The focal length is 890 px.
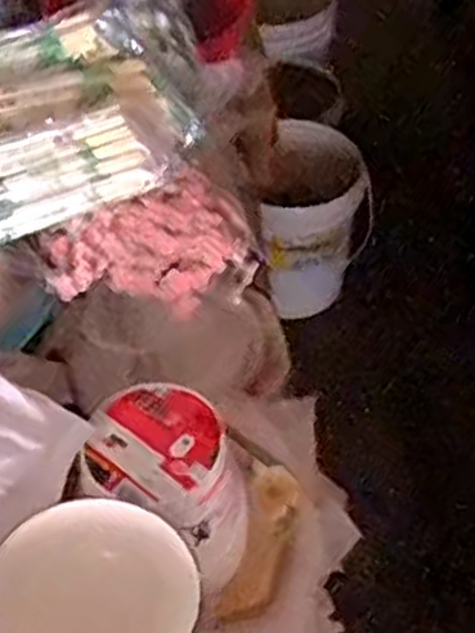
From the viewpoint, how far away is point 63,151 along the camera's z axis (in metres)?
0.750

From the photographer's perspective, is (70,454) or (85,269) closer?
(70,454)

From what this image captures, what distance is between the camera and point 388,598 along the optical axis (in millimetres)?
1620

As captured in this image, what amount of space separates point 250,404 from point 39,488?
23.4 cm

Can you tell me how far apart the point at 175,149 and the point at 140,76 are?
78 millimetres

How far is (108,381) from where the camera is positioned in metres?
0.839

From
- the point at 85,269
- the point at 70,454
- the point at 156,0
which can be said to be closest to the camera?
the point at 70,454

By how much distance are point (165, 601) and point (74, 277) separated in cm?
32.6

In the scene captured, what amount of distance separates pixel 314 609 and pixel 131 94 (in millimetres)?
477

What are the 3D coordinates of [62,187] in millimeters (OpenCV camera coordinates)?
(-149, -110, 751)

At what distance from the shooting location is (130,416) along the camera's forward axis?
2.200 ft

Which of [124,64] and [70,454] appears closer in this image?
[70,454]

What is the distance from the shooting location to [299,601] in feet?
2.418

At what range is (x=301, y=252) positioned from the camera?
1960 mm

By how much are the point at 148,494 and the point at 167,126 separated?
1.109ft

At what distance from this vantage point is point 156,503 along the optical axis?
2.085 ft

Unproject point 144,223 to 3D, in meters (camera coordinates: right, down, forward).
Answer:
(-0.080, -0.081, 0.768)

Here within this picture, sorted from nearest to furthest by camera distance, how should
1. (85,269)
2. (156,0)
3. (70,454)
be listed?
1. (70,454)
2. (85,269)
3. (156,0)

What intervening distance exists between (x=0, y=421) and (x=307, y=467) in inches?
11.16

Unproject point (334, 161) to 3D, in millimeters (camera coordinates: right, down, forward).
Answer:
(199, -319, 1808)

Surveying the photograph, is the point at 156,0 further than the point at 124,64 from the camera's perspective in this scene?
Yes

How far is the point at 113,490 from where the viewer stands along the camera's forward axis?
64.2cm

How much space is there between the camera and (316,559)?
750mm
